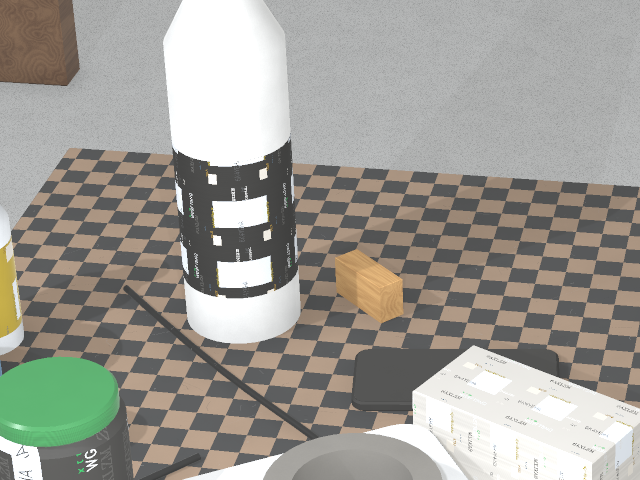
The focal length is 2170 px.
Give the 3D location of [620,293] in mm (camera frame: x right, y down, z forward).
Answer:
(233, 41, 1681)

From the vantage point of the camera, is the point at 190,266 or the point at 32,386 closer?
the point at 32,386

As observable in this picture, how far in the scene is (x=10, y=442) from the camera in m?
1.336

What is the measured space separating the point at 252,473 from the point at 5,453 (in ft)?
0.530

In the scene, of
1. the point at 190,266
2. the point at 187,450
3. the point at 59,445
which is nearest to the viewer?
the point at 59,445

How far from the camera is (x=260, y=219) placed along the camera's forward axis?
159.4 cm

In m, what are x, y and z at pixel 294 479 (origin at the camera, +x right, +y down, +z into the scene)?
(-0.016, 0.149, 1.349)

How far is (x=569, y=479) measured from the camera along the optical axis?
4.516ft

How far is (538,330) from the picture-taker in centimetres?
164.0

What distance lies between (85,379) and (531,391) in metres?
0.294

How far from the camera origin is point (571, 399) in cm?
141.9

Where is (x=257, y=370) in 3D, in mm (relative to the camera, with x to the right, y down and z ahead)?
(-46, 97, 1609)

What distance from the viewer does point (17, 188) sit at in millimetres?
3566

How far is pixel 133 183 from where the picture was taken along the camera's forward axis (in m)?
1.872

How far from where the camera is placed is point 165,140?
145.36 inches

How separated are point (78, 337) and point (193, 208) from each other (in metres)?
0.148

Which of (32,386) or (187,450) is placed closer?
(32,386)

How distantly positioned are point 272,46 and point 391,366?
0.250m

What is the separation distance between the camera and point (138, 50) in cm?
401.3

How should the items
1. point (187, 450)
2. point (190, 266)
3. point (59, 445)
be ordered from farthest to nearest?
point (190, 266) > point (187, 450) > point (59, 445)

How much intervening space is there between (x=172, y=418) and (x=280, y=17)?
2613mm

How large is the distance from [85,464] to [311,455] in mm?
142
